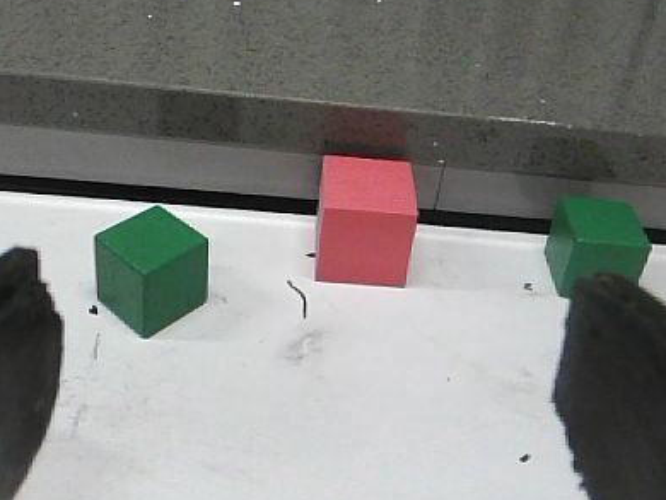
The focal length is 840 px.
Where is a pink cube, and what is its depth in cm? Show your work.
Location: (368, 212)
Edge pixels: (363, 282), (371, 159)
Span in pixels = √((371 − 363)² + (282 − 159)²) = 123 px
Actual span ≈ 8.0 cm
Depth = focal length × actual span / span in pixels = 840 × 8.0 / 123 = 54.6 cm
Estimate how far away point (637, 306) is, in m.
0.097
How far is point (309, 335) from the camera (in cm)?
49.9
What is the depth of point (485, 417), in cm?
46.1
